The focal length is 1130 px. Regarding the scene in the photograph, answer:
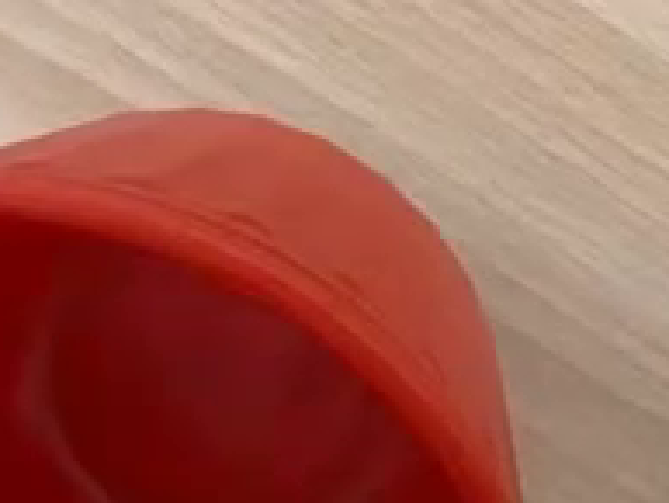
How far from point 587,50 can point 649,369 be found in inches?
2.19

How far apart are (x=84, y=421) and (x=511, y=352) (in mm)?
68

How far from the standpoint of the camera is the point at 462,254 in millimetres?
189

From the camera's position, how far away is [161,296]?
0.16 meters

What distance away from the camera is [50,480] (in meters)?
0.16

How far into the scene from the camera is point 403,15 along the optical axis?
0.20m

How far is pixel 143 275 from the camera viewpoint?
163 millimetres

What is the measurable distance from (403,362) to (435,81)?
12.1 cm

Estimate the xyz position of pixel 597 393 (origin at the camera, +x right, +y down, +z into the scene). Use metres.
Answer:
(0.043, 0.023, 0.179)

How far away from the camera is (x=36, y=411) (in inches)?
6.39

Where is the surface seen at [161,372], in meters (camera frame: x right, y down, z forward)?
(-0.025, 0.018, 0.165)

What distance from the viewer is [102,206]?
8.1 centimetres

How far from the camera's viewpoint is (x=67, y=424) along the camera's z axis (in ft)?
0.54

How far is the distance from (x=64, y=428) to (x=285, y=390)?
0.03 metres

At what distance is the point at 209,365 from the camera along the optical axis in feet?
0.54

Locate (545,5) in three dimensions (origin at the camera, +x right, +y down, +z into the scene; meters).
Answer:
(0.037, -0.042, 0.196)

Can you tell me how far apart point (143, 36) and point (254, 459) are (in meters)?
0.09
